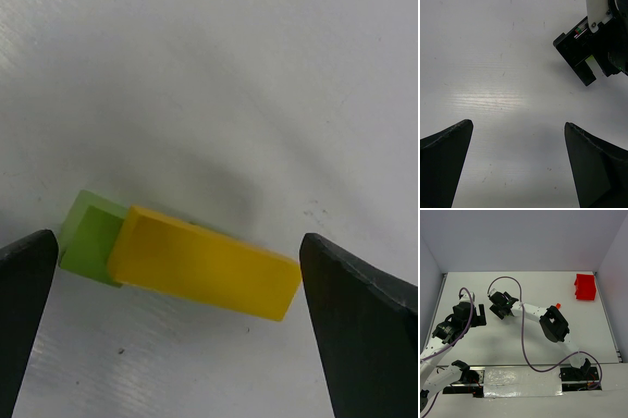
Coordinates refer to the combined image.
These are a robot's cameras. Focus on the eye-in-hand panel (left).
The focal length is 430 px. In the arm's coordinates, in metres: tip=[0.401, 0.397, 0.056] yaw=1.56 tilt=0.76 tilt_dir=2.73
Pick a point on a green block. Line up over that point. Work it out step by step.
Green block: at (87, 240)
Where the gripper would land: (174, 240)
Gap right in the picture ≈ -0.028 m
Gap up in the picture ≈ 0.001 m
Picture right, in the arm's axes = (cos(yaw), sin(yaw)) = (cos(1.56), sin(1.56)) = (0.011, 1.000)
Picture up, in the arm's axes = (-sin(yaw), cos(yaw)) = (-1.000, 0.011)
Move = gap right · picture right + gap up · picture up = -0.028 · (0.011, 1.000) + 0.001 · (-1.000, 0.011) = (-0.001, -0.028) m
New position = tip + move = (0.401, 0.397) + (-0.001, -0.028) = (0.400, 0.369) m
Distance to move = √((-0.001)² + (-0.028)²) = 0.028 m
Lined up before moving (within 0.02 m)? 0.028 ≥ 0.02, so no
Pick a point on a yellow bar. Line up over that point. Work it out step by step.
Yellow bar: at (205, 264)
Where the gripper would land: (174, 240)
Gap right in the picture ≈ 0.012 m
Gap up in the picture ≈ -0.010 m
Picture right, in the arm's axes = (cos(yaw), sin(yaw)) = (cos(1.56), sin(1.56)) = (0.011, 1.000)
Picture up, in the arm's axes = (-sin(yaw), cos(yaw)) = (-1.000, 0.011)
Move = gap right · picture right + gap up · picture up = 0.012 · (0.011, 1.000) + (-0.010) · (-1.000, 0.011) = (0.010, 0.012) m
New position = tip + move = (0.401, 0.397) + (0.010, 0.012) = (0.411, 0.409) m
Distance to move = √(0.010² + 0.012²) = 0.016 m
Lined up before moving (within 0.02 m)? 0.016 < 0.02, so yes
